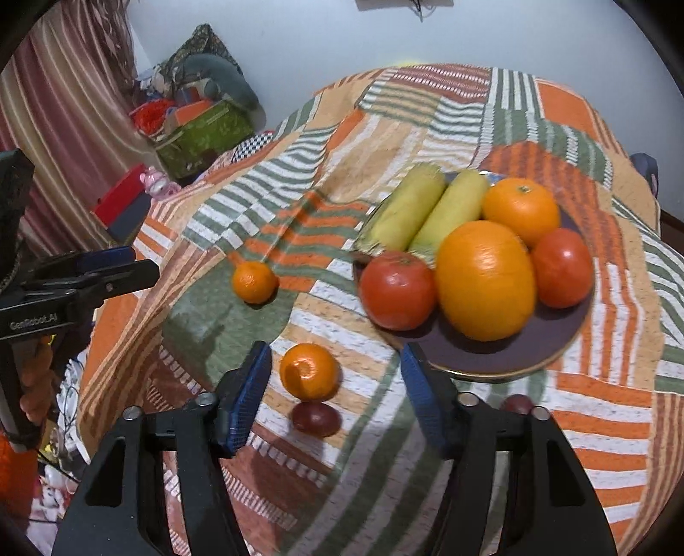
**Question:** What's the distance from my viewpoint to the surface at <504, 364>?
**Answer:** 12.1 cm or so.

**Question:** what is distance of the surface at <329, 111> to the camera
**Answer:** It's 40.7 cm away.

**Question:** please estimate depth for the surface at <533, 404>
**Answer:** Maybe 9.8 cm.

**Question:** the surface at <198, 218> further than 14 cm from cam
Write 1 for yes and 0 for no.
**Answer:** 1

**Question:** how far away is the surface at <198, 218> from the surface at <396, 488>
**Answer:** About 33.5 cm apart.

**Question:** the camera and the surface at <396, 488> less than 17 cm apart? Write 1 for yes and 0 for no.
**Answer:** 1

